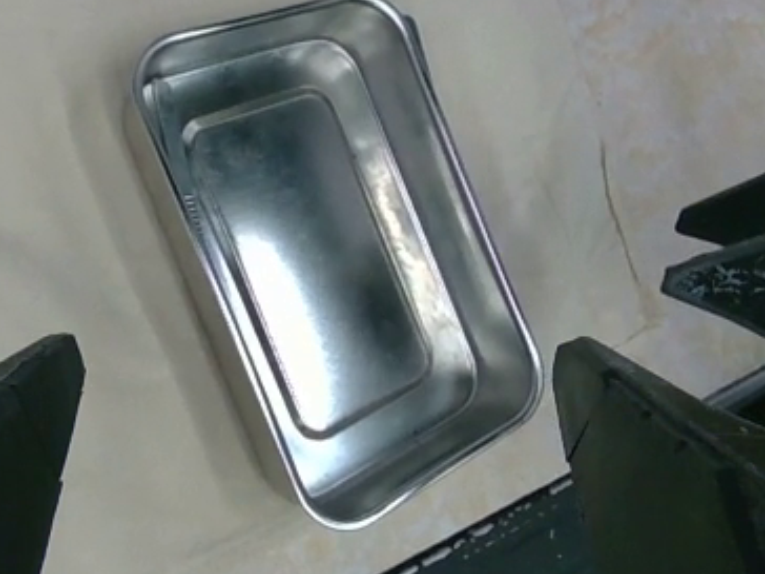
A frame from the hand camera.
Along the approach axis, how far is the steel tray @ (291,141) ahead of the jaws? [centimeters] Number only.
24.6
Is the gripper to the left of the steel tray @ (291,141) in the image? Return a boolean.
False
